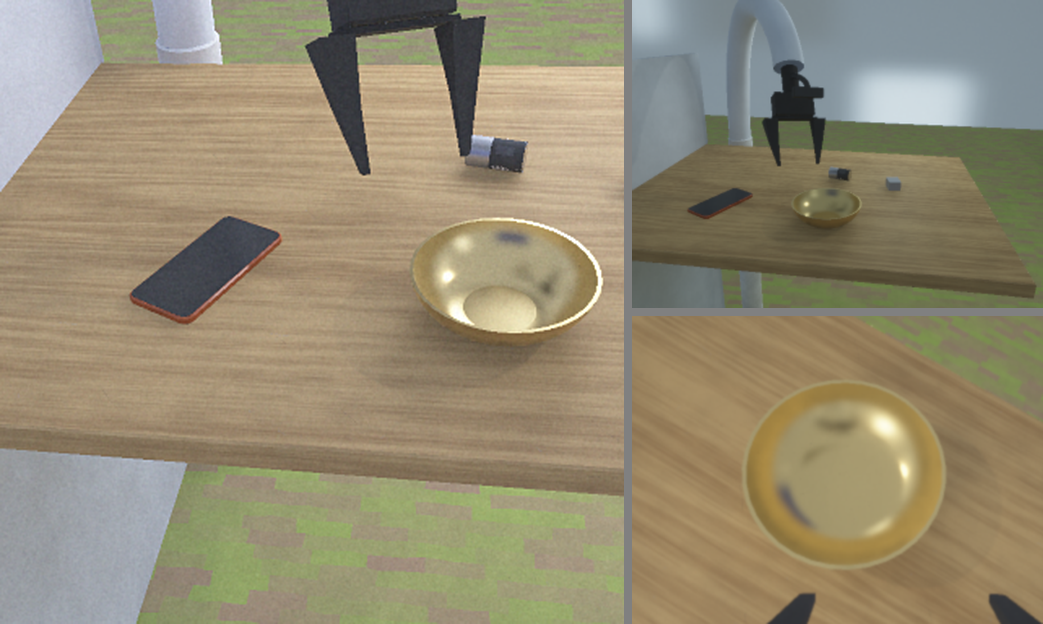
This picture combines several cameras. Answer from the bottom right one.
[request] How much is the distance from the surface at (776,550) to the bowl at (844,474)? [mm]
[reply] 88 mm.
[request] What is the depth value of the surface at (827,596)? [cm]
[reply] 24.2 cm.
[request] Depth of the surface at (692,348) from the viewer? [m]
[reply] 0.342 m.
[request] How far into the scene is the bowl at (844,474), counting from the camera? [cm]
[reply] 27.7 cm.
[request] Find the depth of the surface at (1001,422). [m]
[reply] 0.291 m.
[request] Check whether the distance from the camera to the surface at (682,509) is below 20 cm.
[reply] No.
